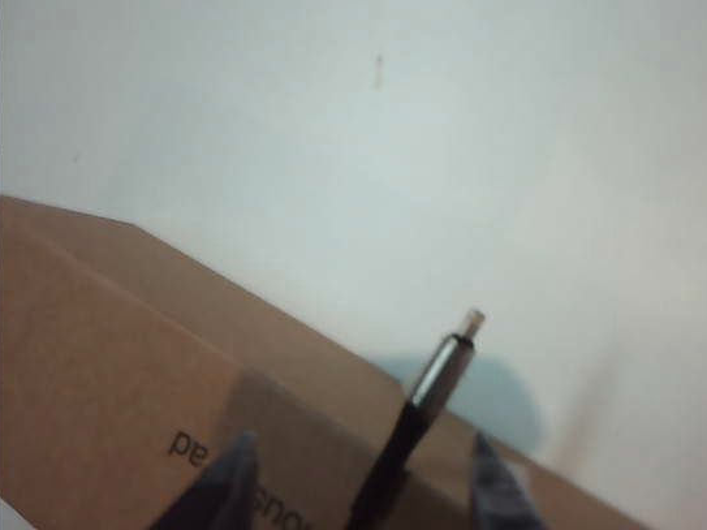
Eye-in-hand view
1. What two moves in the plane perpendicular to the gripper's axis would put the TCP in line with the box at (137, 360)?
6.4 cm left, 2.7 cm down
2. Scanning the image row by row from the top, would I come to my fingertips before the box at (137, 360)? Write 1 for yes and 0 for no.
0
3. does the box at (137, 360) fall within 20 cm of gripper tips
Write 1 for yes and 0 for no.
1
